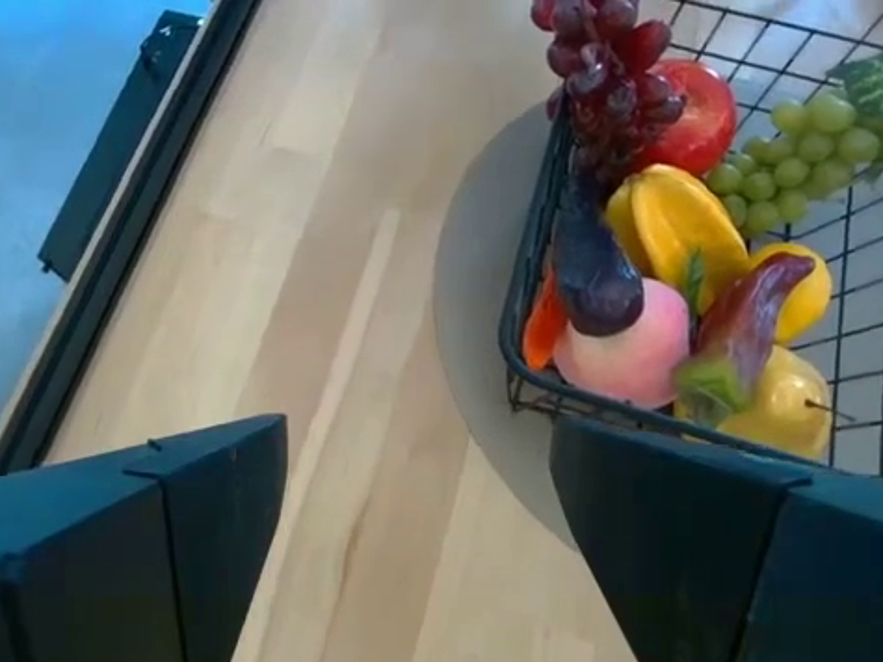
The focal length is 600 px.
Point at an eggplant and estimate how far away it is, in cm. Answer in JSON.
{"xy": [601, 291], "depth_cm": 28.2}
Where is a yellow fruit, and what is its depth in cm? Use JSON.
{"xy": [685, 225], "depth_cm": 34.2}
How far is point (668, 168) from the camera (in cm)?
35.1
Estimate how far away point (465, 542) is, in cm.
34.5
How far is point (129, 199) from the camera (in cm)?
40.2
